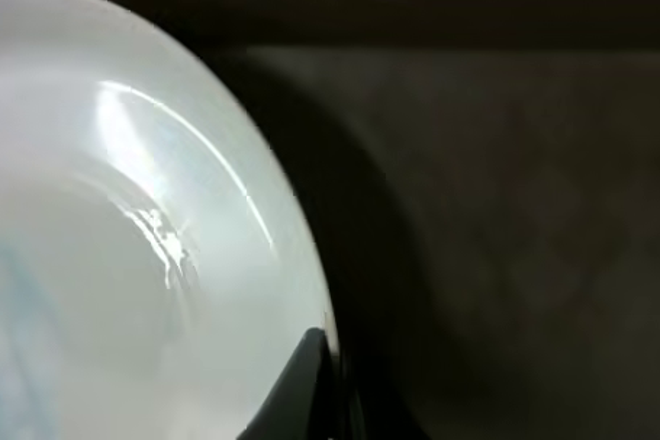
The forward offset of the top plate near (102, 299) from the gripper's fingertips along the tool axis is 0.024 meters.
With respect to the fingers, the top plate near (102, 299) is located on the left.
